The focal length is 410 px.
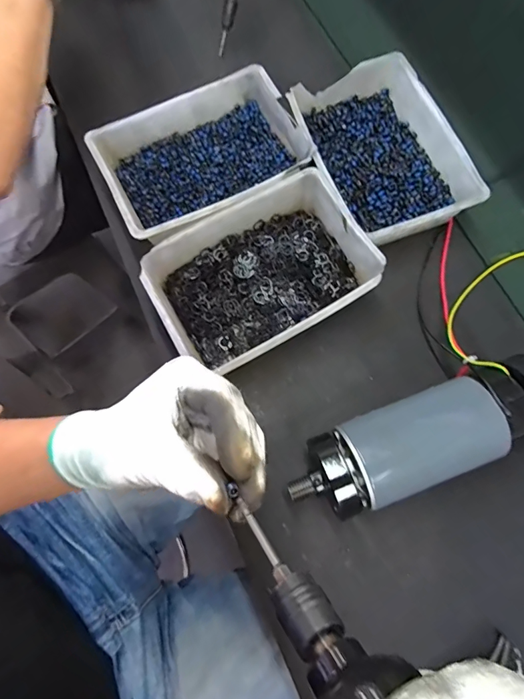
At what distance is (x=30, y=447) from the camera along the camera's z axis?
291 mm

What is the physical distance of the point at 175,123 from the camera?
1.513ft

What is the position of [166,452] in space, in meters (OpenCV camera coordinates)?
(-0.054, 0.058, 0.231)

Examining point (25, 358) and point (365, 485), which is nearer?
point (365, 485)

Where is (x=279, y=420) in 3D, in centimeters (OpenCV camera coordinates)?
(1.7, 6.7, 39.1)

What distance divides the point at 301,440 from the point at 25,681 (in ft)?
0.88

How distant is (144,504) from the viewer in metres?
0.50

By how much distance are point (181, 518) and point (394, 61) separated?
611 millimetres

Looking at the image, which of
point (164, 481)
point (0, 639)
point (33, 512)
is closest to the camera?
point (164, 481)

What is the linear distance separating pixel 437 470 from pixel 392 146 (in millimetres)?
355

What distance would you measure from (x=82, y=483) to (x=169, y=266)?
0.22 meters

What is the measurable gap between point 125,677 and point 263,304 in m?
0.42

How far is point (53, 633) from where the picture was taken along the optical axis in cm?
35.9

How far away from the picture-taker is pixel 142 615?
466 millimetres

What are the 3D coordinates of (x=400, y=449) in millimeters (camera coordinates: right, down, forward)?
(110, 80, 328)

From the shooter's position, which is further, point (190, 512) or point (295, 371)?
point (190, 512)

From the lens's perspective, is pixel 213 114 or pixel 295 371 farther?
pixel 213 114

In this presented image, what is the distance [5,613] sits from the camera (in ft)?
1.05

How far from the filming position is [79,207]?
69.9 cm

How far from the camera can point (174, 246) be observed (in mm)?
397

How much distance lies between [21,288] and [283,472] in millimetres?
680

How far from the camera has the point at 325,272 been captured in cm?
41.8

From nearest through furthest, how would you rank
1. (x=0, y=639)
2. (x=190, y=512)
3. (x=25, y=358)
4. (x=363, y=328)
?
(x=0, y=639), (x=363, y=328), (x=190, y=512), (x=25, y=358)
